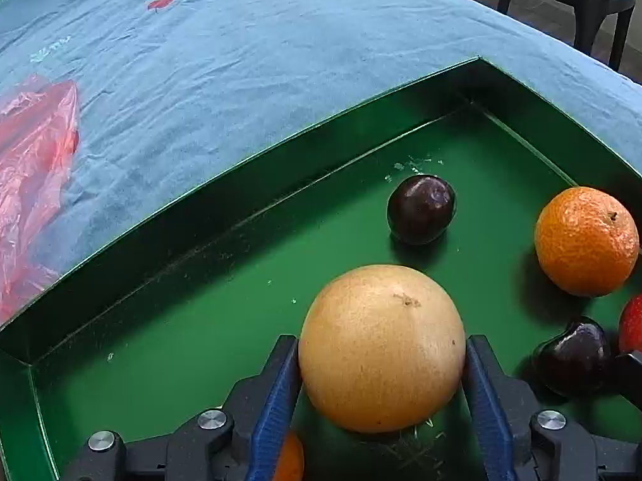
If something struck the green tray near column 137, row 287 on its right as seen in the photo, would the green tray near column 137, row 287 move toward the middle or the edge of the frame?
the edge
To tow the green tray near column 137, row 287 further from the centre of the photo, which side of it should the rope be tied to, left or right?
left
